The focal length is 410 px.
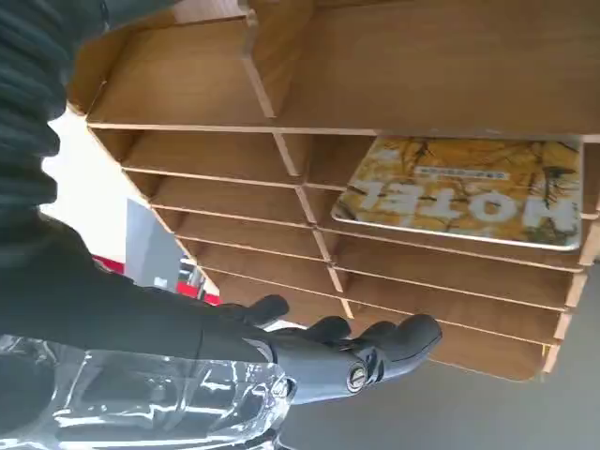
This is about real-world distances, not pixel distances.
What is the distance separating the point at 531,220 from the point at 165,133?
15.9 cm

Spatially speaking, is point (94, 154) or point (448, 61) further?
point (94, 154)

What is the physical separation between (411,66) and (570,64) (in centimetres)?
4.0

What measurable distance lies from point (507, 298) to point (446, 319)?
0.034 metres

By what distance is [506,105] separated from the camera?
97 millimetres

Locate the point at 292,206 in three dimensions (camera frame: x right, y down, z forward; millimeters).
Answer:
(-3, -8, 170)

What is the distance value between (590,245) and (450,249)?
4.1 centimetres

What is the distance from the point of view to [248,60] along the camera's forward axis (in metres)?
0.115

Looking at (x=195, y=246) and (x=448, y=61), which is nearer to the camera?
(x=448, y=61)

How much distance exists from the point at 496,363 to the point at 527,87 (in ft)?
0.449

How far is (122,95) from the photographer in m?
0.169

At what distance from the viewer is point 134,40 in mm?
182

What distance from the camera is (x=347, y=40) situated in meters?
0.129

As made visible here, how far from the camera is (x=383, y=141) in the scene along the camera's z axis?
11.0 cm

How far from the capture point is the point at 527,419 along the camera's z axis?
12.07 inches

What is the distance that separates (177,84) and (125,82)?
0.031m

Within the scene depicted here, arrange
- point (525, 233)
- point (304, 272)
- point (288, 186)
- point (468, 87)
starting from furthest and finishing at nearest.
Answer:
point (304, 272) > point (288, 186) > point (468, 87) > point (525, 233)

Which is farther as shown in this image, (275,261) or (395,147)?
(275,261)

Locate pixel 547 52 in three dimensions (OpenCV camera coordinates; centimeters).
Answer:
(6.3, -4.4, 9.8)

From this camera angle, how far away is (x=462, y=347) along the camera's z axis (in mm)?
191

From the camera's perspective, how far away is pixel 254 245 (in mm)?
200

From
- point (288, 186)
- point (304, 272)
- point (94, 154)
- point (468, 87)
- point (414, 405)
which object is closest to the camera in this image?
point (468, 87)

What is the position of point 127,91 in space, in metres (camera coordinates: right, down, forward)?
(-0.069, -0.054, 0.169)
